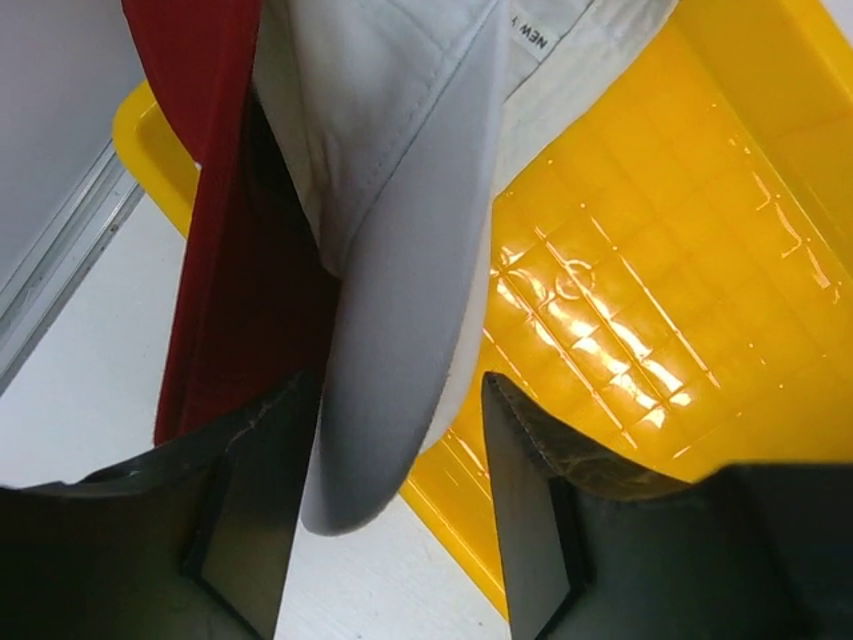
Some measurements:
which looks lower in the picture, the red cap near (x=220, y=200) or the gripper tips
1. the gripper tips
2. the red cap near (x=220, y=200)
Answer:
1
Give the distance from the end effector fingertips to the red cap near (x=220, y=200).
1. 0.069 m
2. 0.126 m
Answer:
1
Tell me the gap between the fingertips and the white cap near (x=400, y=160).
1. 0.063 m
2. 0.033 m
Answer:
1
